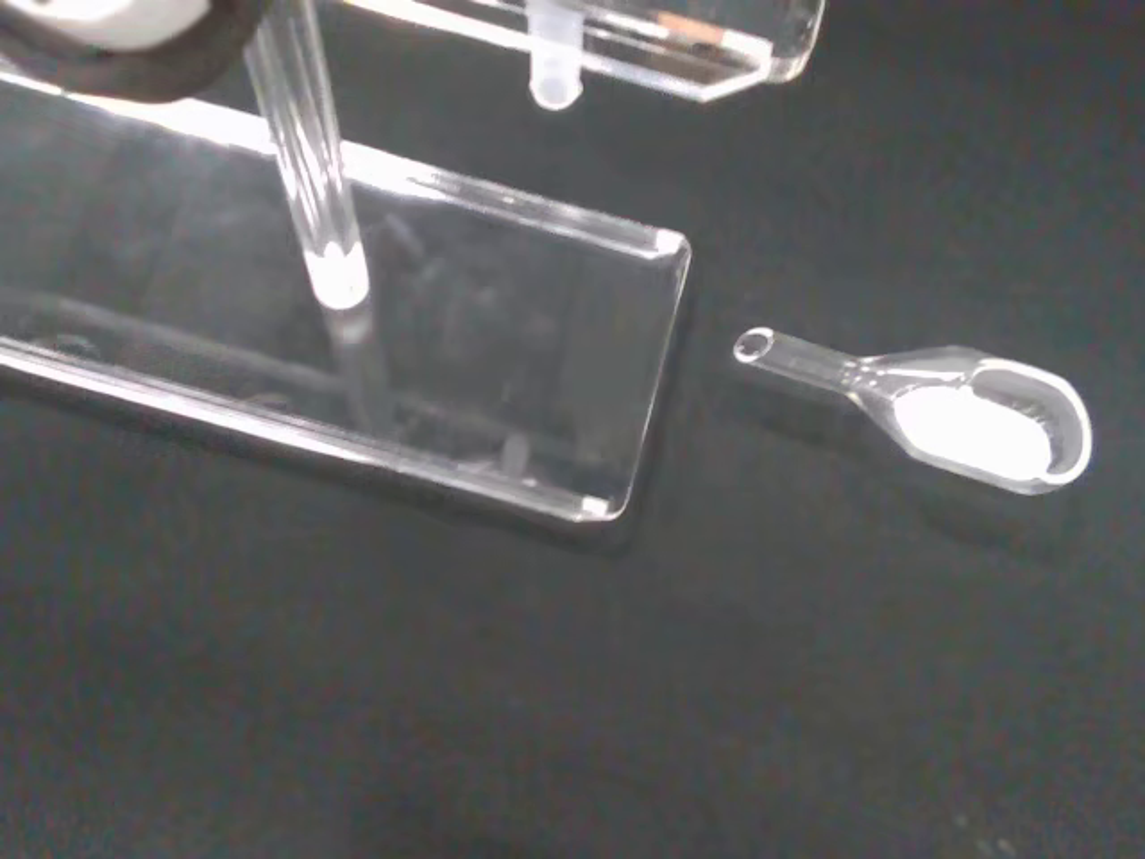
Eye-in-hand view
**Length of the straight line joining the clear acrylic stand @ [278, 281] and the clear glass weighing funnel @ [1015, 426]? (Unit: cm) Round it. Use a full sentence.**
distance from the clear acrylic stand @ [278, 281] to the clear glass weighing funnel @ [1015, 426] is roughly 23cm

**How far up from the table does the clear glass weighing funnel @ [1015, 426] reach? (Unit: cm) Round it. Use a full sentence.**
As it sits, the clear glass weighing funnel @ [1015, 426] is 2cm tall.

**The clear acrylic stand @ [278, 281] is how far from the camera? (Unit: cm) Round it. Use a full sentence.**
In this image, the depth of the clear acrylic stand @ [278, 281] is roughly 33cm.

